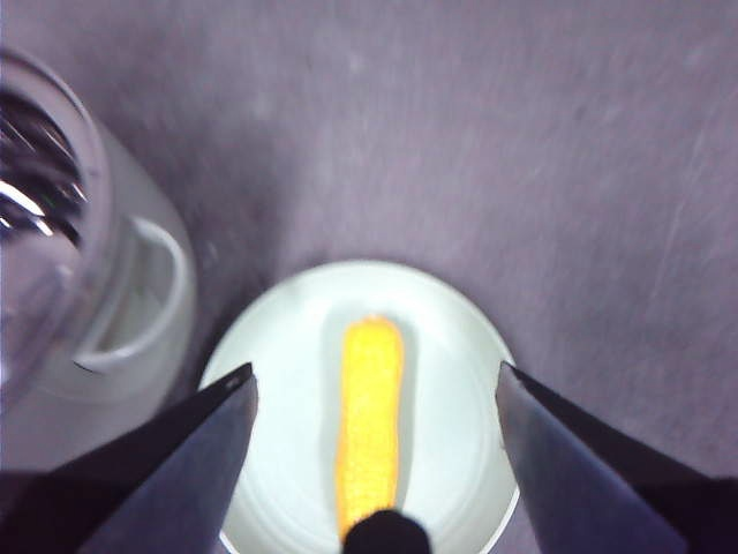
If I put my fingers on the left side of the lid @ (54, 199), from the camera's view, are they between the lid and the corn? No
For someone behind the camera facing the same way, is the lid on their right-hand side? No
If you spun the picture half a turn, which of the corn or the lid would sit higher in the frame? The corn
